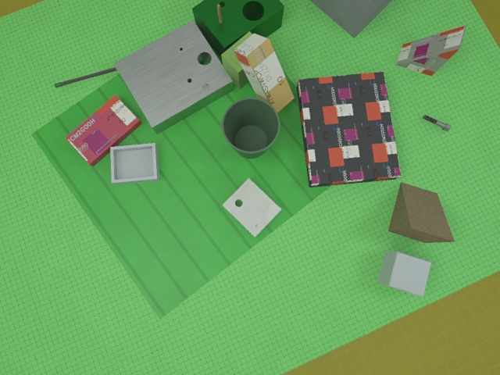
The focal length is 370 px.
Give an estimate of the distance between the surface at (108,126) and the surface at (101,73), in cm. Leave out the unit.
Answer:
10.5
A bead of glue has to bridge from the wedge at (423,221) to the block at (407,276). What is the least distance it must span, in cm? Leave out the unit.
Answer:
3.2
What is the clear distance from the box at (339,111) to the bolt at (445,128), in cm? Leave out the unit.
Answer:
6.3
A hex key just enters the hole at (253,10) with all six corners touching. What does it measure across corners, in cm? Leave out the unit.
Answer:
3.6
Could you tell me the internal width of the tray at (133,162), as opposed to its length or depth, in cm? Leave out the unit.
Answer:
5.1
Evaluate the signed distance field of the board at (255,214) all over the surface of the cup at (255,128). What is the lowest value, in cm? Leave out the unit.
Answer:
3.3
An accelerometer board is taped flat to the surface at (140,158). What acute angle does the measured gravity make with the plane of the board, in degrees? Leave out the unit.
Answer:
90
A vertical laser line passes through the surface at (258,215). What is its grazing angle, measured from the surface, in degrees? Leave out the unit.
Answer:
90
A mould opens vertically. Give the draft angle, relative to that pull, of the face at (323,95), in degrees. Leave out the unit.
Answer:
90
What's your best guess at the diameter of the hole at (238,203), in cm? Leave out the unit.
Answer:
1.3
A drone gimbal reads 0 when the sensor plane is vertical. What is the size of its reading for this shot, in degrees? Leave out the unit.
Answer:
80
